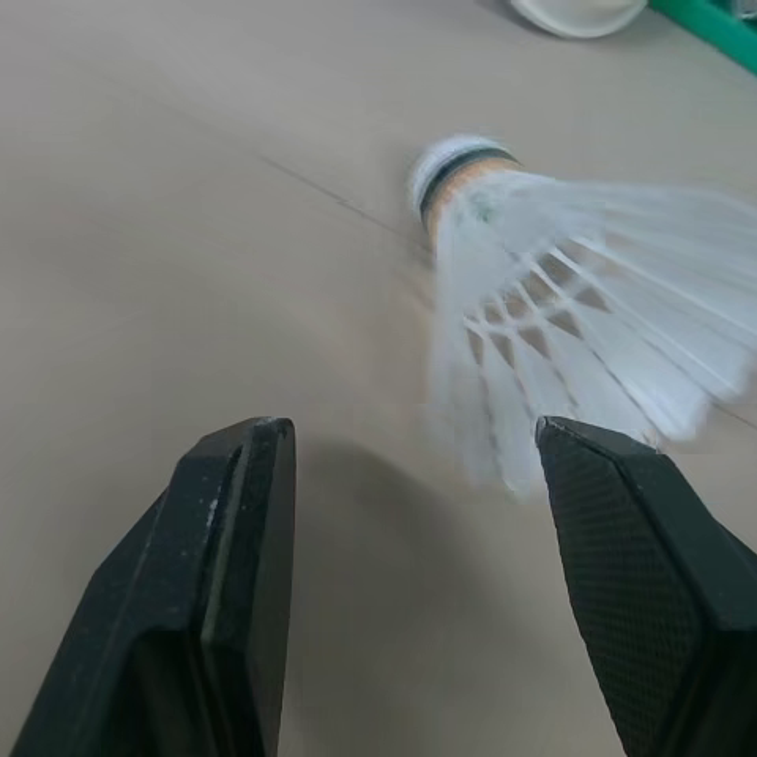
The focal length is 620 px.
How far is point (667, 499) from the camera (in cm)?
6.8
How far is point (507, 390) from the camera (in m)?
0.136
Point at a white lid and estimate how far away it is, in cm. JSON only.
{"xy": [582, 27], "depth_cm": 22.8}
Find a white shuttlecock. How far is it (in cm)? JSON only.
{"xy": [614, 306], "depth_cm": 14.0}
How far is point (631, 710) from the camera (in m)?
0.069
